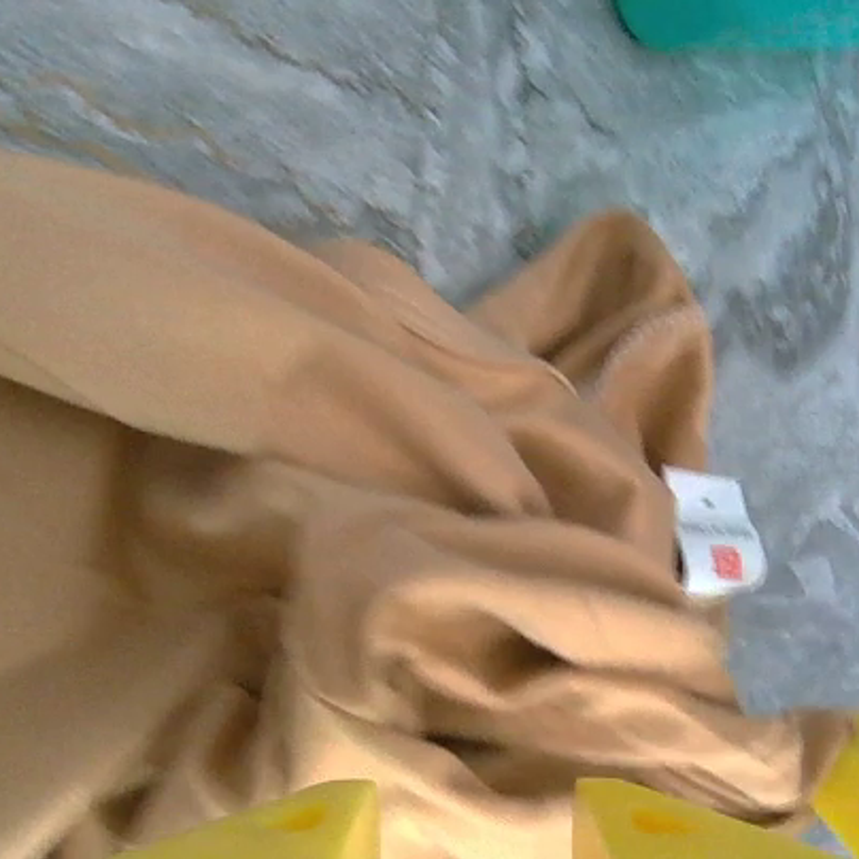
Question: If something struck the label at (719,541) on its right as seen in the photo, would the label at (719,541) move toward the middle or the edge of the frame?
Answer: the middle

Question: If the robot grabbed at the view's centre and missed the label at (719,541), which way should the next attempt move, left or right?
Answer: right

